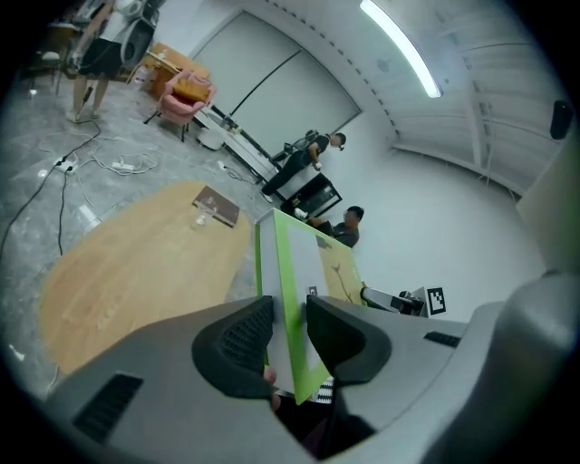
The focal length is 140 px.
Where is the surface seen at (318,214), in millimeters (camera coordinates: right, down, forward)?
(568, -255, 2549)

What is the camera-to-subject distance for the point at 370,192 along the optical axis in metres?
2.29

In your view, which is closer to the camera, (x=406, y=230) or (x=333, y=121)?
(x=406, y=230)

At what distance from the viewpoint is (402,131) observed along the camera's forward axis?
2015 mm

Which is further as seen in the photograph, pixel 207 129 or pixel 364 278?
pixel 207 129

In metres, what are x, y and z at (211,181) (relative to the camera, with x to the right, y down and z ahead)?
(-1.007, -0.607, 1.631)

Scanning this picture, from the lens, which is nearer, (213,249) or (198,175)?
(213,249)

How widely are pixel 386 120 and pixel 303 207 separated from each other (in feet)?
8.60

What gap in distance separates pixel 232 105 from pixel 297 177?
2.12 meters

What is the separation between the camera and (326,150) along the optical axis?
256.9 cm

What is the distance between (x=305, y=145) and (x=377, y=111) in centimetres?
183.9

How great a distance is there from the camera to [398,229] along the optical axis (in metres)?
1.48

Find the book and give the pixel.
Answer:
[292, 290]

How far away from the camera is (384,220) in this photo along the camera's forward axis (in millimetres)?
1712

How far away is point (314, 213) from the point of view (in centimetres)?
253.0

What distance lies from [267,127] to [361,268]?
10.153ft

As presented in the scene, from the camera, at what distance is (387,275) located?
4.135 ft

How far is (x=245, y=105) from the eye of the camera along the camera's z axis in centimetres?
223.8
